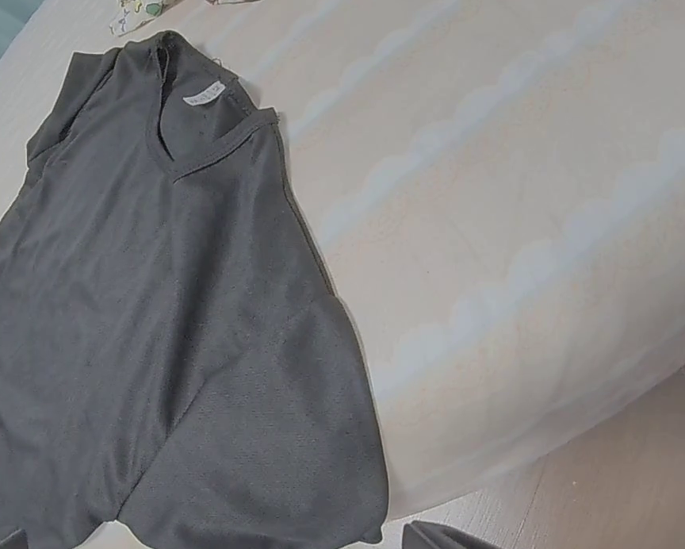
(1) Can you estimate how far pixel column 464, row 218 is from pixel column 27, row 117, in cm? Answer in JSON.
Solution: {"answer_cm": 67.6}
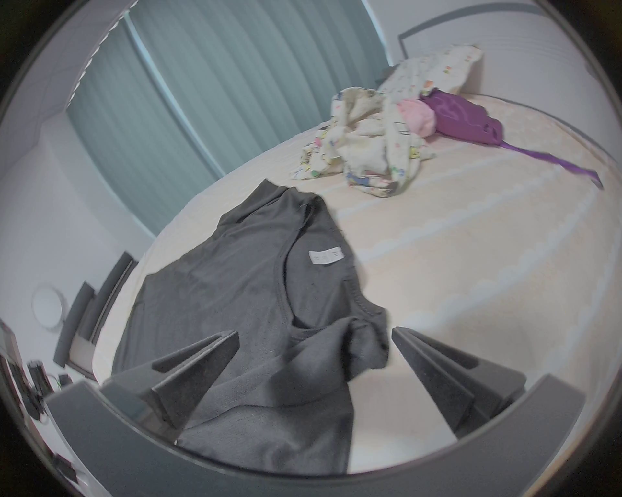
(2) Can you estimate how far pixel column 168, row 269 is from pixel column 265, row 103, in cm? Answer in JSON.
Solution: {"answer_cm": 143.6}
